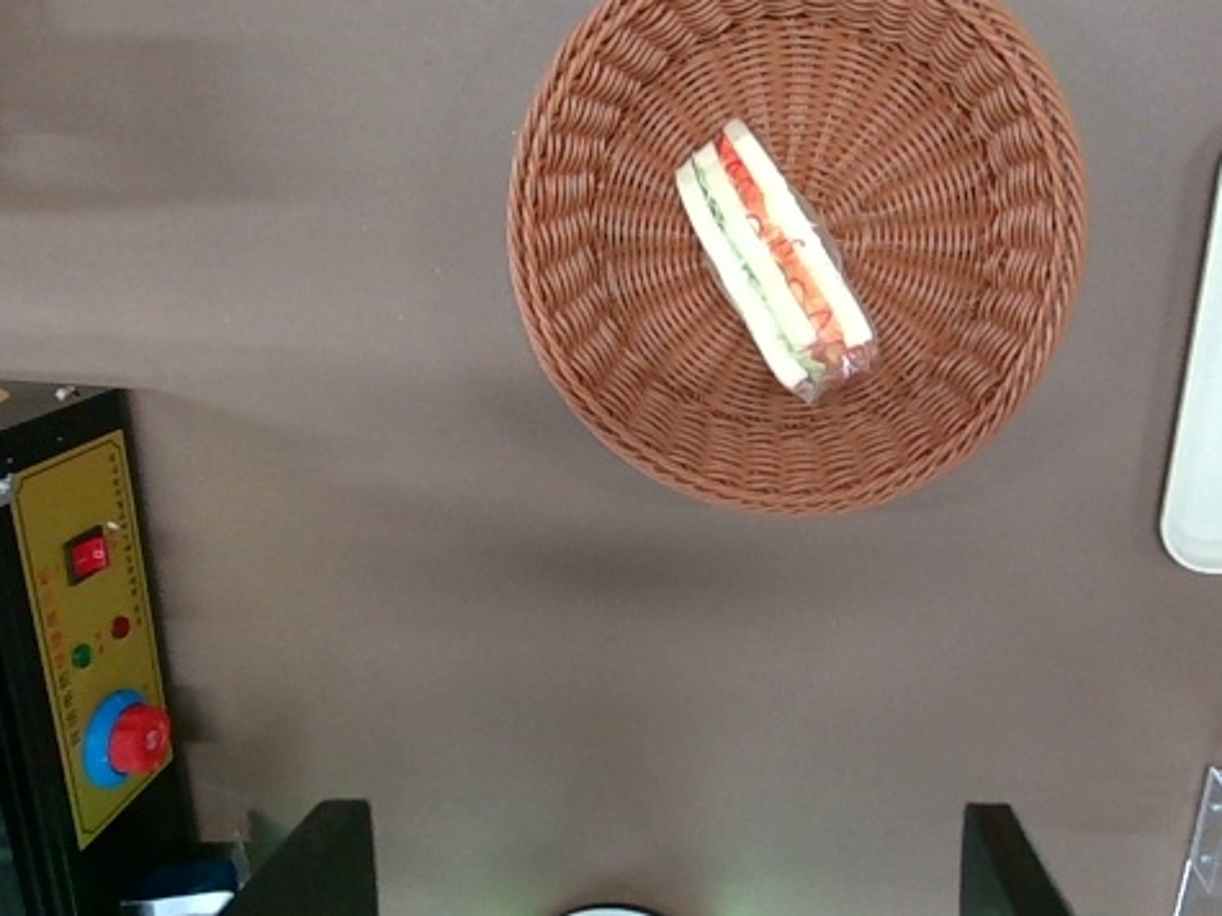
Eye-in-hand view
Question: If the frame stays fixed, which way must the picture move to put the control box seen at [86, 636] in the centre, left or right?
Answer: right

Question: If the length of the sandwich is found by multiplying the length of the reddish-brown wicker basket seen at [616, 356] by some factor, would a factor smaller than 1 be wrong?
Answer: no

Question: Could the robot's hand less easily wrap fully around the sandwich than around the reddish-brown wicker basket seen at [616, 356]?
Answer: no

